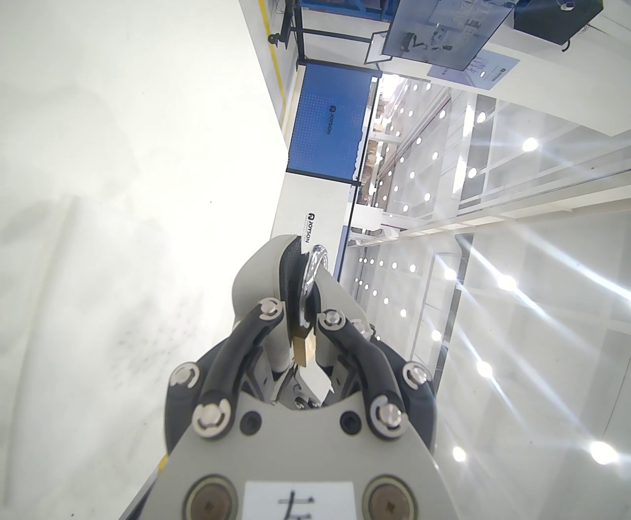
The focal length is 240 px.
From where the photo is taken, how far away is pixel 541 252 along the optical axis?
325.0 centimetres

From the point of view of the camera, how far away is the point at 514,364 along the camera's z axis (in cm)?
334.9

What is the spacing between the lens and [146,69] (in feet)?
0.50

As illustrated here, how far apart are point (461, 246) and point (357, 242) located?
297.0 centimetres

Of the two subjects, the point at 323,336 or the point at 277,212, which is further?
the point at 277,212

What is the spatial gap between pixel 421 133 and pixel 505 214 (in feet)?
9.76

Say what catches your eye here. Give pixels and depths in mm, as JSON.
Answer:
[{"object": "shackle", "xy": [313, 267], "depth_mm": 121}]

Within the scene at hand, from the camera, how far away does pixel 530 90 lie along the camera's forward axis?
6.893 feet

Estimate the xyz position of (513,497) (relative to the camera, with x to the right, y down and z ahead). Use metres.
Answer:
(2.961, 3.404, 2.895)

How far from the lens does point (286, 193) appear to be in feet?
9.51

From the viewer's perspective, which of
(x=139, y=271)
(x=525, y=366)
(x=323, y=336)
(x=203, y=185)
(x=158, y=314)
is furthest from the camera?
(x=525, y=366)

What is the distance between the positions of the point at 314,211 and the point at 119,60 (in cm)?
280.4

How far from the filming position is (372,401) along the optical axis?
0.06m

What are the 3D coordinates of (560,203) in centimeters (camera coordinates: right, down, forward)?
(343.6, -76.3, 293.9)

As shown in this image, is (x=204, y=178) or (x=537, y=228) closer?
(x=204, y=178)

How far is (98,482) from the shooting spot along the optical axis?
192mm

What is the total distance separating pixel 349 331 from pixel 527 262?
15.491 feet

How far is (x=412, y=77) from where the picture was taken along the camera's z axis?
2.62m
